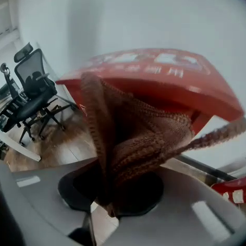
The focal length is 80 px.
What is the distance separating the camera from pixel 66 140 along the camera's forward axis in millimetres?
645

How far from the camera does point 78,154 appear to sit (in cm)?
56.7

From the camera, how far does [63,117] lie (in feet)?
2.792

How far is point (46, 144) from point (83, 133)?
1.567ft

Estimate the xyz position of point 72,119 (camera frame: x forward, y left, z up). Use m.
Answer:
(0.811, 0.594, 0.038)

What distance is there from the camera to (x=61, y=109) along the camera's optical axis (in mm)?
821

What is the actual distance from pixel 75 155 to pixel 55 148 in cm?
26.2

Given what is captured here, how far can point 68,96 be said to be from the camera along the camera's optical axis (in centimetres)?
86.3

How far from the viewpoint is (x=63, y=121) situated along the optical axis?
808 millimetres

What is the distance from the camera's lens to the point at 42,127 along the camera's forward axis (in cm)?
65.7

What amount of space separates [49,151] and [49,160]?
8.9 centimetres

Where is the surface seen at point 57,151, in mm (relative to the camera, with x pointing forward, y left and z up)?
(573, 608, -279)

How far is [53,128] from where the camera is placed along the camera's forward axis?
29.61 inches
